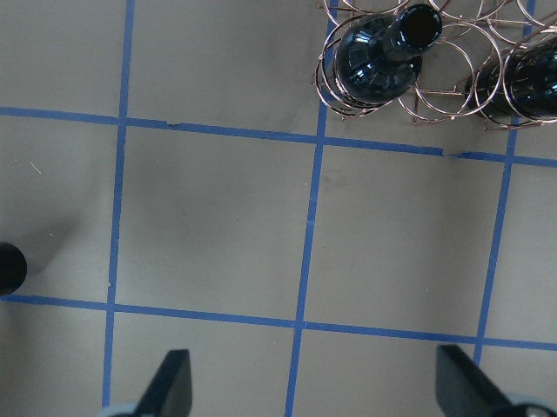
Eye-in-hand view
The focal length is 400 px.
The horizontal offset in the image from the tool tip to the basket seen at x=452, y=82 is 7.7 in to the right.
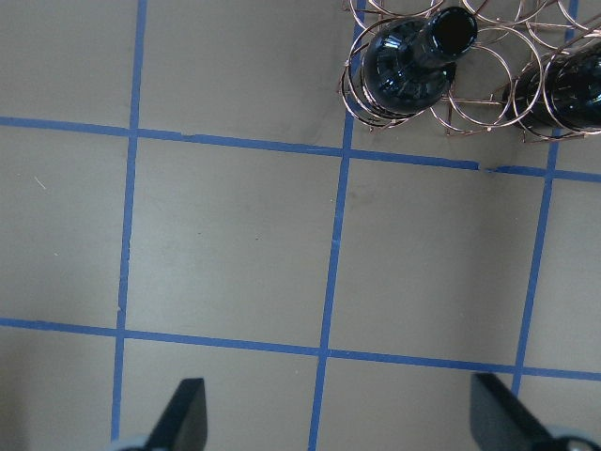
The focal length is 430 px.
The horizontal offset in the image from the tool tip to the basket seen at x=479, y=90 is 7.4 in to the right.
